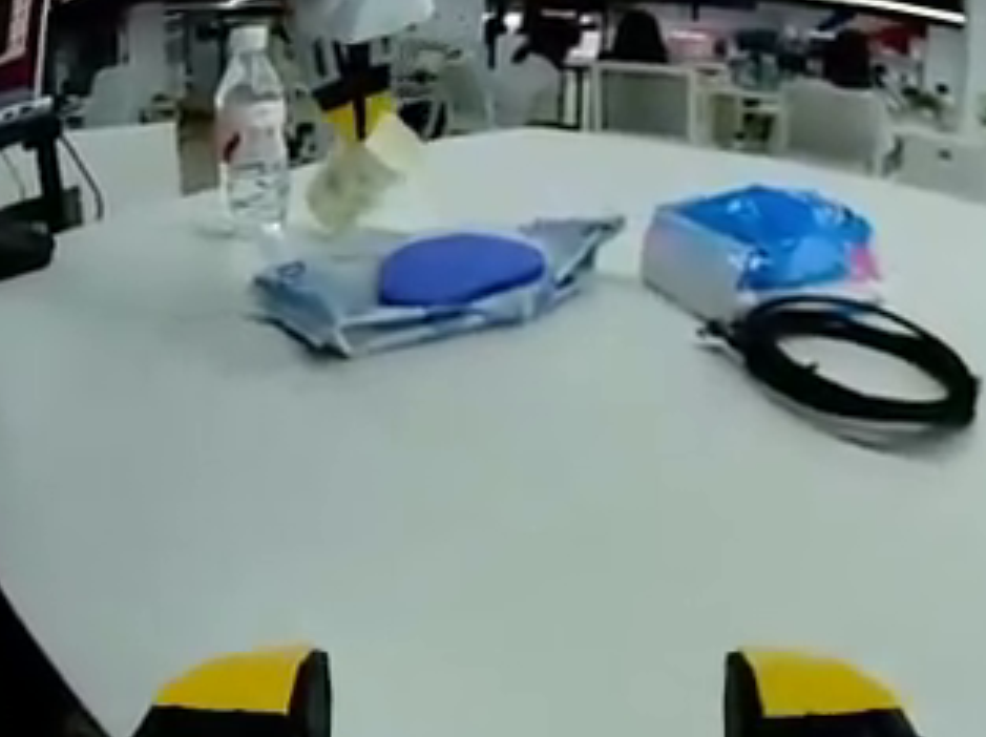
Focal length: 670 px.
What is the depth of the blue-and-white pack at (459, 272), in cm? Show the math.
Actual span ≈ 20.8 cm
Opposite edges: (264, 312), (604, 244)
Span in pixels = sqrt((604 - 264)^2 + (312 - 244)^2) = 347 px
Depth = focal length * actual span / span in pixels = 670 * 20.8 / 347 = 40.2 cm
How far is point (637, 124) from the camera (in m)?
2.687
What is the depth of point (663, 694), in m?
0.152
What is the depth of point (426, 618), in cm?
17.6
